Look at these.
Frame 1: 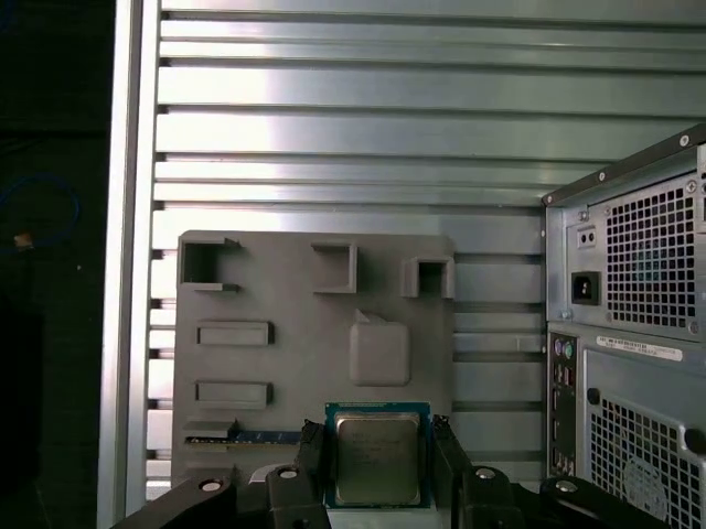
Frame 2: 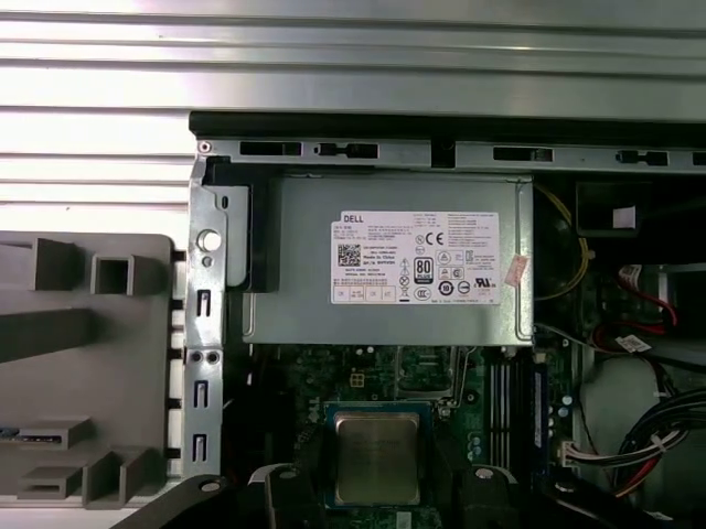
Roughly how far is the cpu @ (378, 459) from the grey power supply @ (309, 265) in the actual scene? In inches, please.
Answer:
3.5 inches
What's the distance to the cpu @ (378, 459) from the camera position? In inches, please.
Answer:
5.9 inches
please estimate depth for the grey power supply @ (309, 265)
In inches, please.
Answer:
7.8 inches
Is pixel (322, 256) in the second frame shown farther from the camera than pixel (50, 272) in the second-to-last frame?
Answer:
no
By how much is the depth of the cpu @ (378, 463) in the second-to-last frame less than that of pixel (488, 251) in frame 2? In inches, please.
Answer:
2.0 inches
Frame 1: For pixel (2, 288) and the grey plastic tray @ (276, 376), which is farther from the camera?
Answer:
pixel (2, 288)
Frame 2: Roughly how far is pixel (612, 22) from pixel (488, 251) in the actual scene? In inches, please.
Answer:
12.3 inches
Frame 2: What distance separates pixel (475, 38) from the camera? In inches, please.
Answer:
14.6 inches
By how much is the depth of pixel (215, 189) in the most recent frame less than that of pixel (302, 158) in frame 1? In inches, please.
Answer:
6.7 inches
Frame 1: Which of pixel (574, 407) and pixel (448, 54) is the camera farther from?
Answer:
pixel (448, 54)
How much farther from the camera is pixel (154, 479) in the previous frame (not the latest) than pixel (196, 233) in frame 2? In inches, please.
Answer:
6.2 inches
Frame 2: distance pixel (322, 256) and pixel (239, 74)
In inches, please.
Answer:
9.5 inches
